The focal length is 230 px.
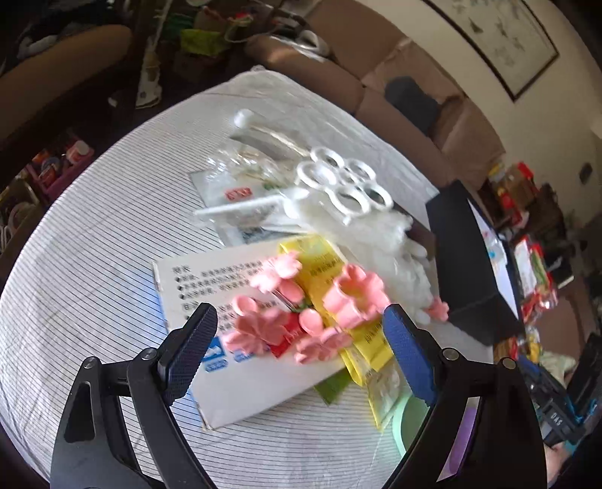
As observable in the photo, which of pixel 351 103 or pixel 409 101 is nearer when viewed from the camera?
pixel 351 103

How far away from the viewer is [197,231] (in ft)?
0.654

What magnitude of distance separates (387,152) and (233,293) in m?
0.541

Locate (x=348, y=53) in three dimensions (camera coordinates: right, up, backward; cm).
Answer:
(30.6, 116.3, -105.5)

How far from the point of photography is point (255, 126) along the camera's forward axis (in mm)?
319

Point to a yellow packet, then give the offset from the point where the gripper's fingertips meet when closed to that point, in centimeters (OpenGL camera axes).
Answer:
(320, 260), offset (1.9, 1.9, -7.2)

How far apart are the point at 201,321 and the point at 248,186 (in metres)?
0.185

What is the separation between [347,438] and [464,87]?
2054mm

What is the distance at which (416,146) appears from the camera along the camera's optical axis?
976 millimetres

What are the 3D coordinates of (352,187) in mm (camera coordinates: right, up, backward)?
(56, 57, -235)

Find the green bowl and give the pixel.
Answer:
(405, 421)

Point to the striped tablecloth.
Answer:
(94, 226)

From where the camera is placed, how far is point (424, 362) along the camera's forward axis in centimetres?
6.2

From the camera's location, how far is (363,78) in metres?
1.132

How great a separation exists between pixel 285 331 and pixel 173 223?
5.41 inches

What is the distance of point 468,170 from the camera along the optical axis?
131.6 centimetres

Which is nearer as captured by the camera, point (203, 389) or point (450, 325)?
point (203, 389)

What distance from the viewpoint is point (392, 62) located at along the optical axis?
100.5 centimetres

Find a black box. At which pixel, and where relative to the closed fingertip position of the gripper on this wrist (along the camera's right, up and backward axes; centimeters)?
[463,256], offset (30.4, 0.9, -22.2)

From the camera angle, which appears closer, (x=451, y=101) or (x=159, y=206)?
(x=159, y=206)

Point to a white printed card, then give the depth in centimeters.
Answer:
[188,278], 15.2 centimeters

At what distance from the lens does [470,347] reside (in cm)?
35.2
